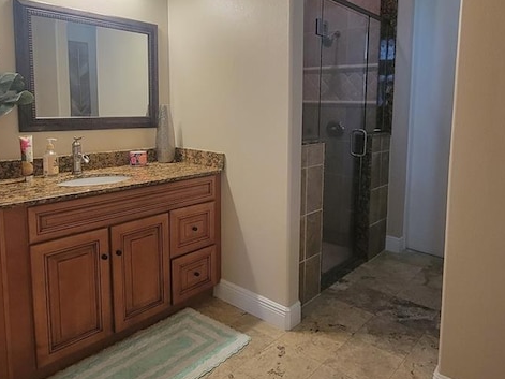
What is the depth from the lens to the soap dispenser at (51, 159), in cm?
200.0
